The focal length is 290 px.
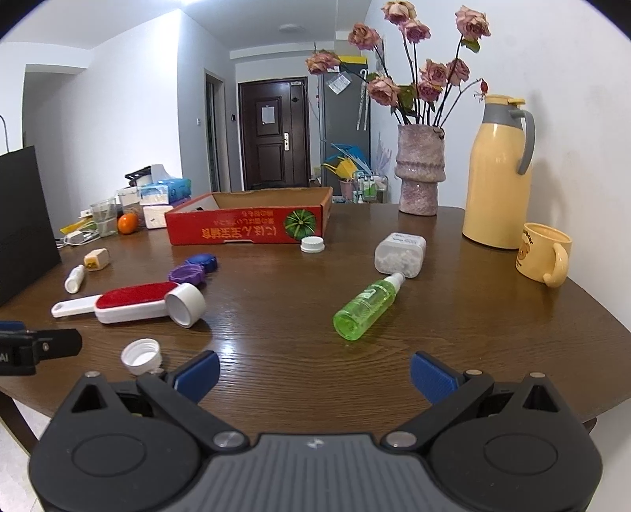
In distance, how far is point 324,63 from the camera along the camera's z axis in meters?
0.509

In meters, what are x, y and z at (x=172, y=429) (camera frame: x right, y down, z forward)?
(-0.032, 0.033, 0.055)

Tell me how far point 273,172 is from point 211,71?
2.098 m

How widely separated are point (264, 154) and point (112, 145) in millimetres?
2670

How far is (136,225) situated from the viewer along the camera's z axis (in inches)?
27.97

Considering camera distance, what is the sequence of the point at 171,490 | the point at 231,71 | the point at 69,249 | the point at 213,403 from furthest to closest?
the point at 231,71 > the point at 69,249 > the point at 213,403 > the point at 171,490

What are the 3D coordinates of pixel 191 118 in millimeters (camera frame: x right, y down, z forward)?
(-1421, -1889, 2735)

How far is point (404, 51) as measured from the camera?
4.406ft

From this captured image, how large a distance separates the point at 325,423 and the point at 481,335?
7.63 inches

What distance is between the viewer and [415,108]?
2.023 feet

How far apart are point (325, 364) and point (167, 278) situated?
312mm

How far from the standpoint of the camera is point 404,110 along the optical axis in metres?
0.600

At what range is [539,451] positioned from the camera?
42 millimetres

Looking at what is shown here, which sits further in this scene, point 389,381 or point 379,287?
point 379,287

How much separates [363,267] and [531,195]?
50.8cm

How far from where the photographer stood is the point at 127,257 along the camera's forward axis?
529 millimetres

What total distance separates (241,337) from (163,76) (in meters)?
3.268

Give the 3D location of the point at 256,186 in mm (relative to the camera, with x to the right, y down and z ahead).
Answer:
(-1063, -1713, 4879)

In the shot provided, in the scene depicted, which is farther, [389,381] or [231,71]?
[231,71]

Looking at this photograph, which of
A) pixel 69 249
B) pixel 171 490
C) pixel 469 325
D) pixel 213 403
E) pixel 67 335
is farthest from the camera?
pixel 69 249

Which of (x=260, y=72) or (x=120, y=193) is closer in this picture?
(x=120, y=193)

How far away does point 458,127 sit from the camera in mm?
928

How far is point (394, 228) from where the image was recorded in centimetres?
61.9
